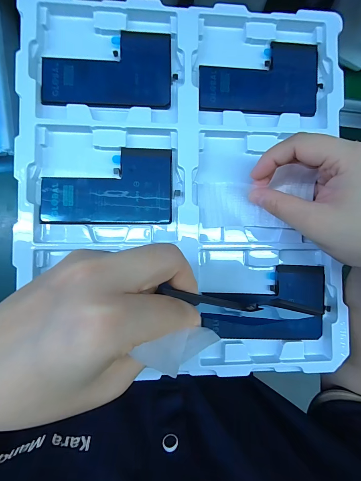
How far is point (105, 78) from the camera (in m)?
0.21
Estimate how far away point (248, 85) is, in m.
0.23
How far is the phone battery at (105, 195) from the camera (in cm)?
21.5
